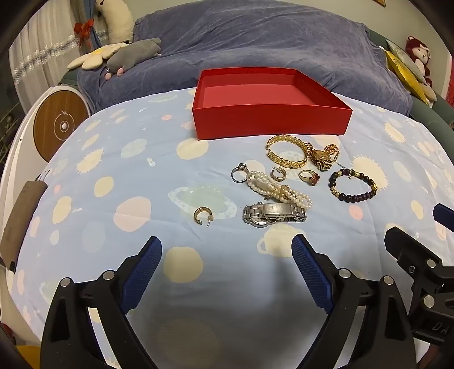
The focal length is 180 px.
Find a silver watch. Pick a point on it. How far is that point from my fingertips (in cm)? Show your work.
Where the fingertips would meet: pixel (227, 236), depth ≈ 13.1 cm
Silver watch: pixel (272, 213), depth ≈ 14.3 cm
Ahead = object depth - fingertip depth = 14.3 - 13.1 = 1.2 cm
Right of the fingertips ≈ 3.7 cm
Down from the fingertips ≈ -1.6 cm
Straight-line distance = sqrt(ahead^2 + right^2 + down^2) = sqrt(1.2^2 + 3.7^2 + (-1.6)^2) = 4.2 cm
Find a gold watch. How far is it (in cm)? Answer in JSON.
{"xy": [319, 159], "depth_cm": 18.9}
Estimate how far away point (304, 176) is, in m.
0.19
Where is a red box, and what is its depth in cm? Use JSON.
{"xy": [269, 113], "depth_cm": 21.1}
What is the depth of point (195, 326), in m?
0.10
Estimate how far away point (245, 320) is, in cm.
10.4
